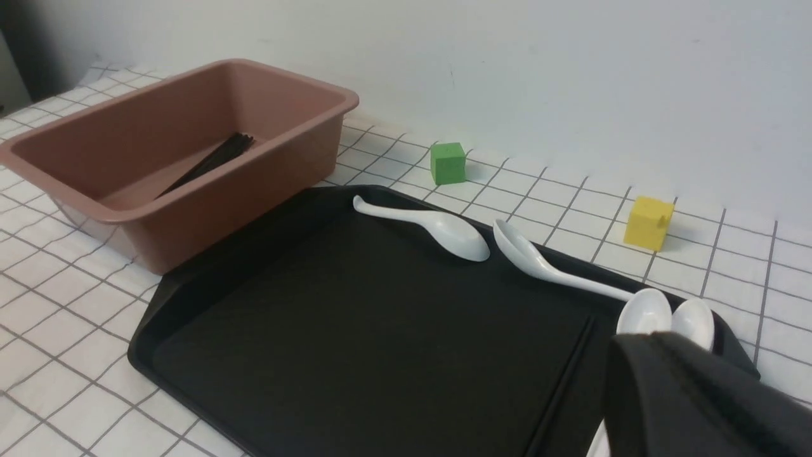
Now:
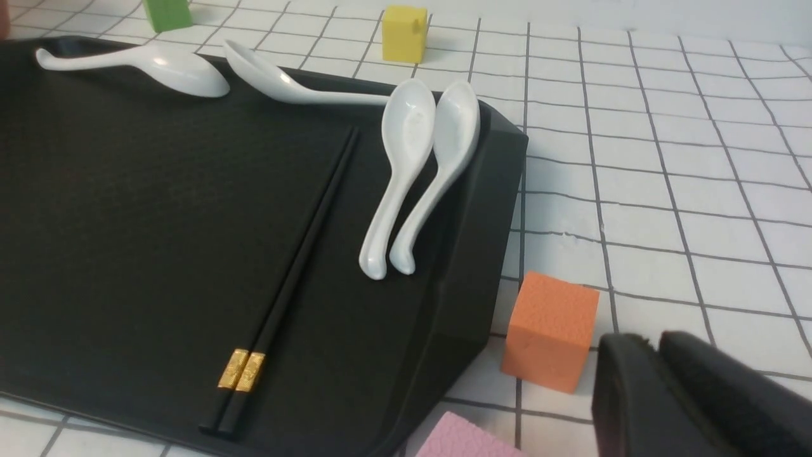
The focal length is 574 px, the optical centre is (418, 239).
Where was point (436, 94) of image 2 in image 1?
[673, 300]
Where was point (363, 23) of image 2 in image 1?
[608, 199]
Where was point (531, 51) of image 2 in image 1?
[775, 256]
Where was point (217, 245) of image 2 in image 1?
[469, 408]
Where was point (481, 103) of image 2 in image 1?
[715, 318]
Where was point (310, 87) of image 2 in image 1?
[557, 268]
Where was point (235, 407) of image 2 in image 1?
out of view
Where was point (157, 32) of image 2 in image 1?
[437, 184]
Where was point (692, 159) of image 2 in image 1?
out of view
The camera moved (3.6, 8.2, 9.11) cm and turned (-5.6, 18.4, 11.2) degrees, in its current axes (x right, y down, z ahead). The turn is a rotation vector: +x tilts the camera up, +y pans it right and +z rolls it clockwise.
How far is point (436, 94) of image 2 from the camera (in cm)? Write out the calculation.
In image 1: (673, 300)
Lens distortion: small
With the camera's turn undone = (673, 300) rotated by (5.6, -18.4, -11.2) degrees = (475, 212)
Disparity in y = 212 - 94 = 118 px
Pixels from centre = 212 - 239 = -27 px
Depth = (focal length × move down - pixels from centre × move ahead) / disparity = (574 × 8.2 - (-27) × 9.11) / 118 = (4706.8 - (-245.97)) / 118 = 4952.77 / 118 = 42.0 cm
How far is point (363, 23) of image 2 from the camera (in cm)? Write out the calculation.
In image 1: (608, 199)
Lens distortion: small
With the camera's turn undone = (608, 199) rotated by (5.6, -18.4, -11.2) degrees = (403, 128)
Disparity in y = 128 - 23 = 105 px
Pixels from centre = 128 - 239 = -111 px
Depth = (focal length × move down - pixels from centre × move ahead) / disparity = (574 × 8.2 - (-111) × 9.11) / 105 = (4706.8 - (-1011.21)) / 105 = 5718.01 / 105 = 54.5 cm
